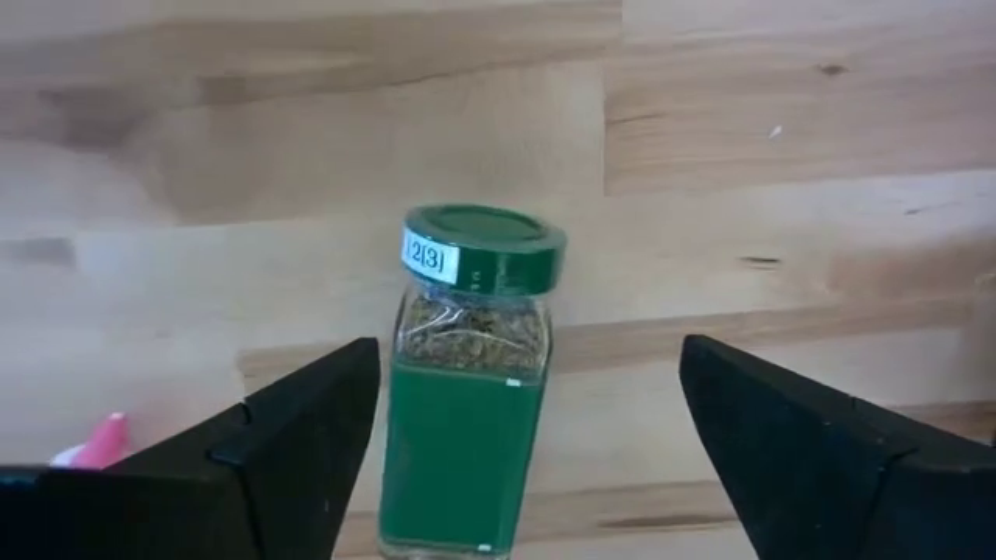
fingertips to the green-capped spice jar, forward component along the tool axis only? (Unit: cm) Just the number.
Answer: 2.0
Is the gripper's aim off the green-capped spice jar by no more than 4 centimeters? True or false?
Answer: True
